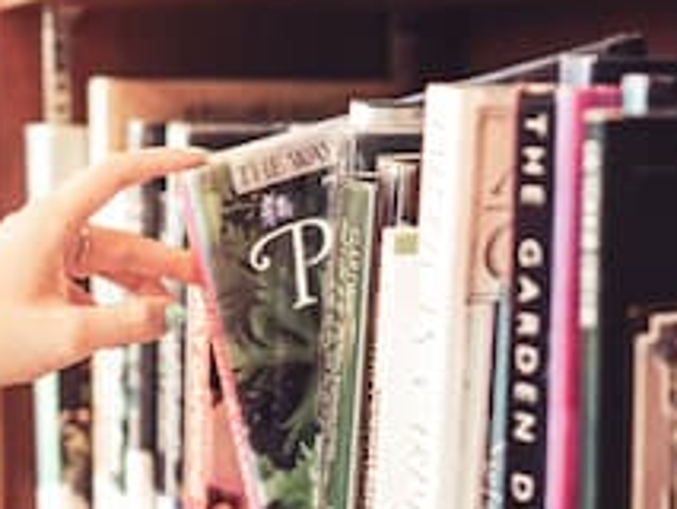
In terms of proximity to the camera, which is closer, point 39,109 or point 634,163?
point 634,163

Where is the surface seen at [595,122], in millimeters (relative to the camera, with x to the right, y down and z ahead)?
(90, -46, 565)

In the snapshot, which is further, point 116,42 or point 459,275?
point 116,42

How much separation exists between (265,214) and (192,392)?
129mm

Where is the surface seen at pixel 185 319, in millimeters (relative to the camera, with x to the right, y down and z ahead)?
(-98, 42, 1023)

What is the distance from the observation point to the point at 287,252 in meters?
0.93

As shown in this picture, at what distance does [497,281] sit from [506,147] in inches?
2.3

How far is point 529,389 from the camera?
63 cm

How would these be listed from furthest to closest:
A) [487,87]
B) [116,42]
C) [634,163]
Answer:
[116,42], [487,87], [634,163]

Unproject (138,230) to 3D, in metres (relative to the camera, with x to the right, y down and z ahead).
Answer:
(-0.14, -0.02, 1.10)

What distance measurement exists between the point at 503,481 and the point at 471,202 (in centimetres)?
12

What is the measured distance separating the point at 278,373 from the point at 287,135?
5.4 inches

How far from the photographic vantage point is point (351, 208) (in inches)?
32.1

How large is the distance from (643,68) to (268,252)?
1.21 feet

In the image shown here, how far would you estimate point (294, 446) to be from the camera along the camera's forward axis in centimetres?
92

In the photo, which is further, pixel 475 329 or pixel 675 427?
pixel 475 329

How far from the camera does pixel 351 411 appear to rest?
82 cm

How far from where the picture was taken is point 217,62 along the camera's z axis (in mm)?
1227

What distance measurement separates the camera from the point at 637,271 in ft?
1.89

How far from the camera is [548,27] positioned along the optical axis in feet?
4.08

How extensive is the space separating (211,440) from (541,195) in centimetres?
39

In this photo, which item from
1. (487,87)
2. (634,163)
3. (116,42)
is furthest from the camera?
(116,42)

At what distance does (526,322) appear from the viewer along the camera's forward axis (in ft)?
2.06
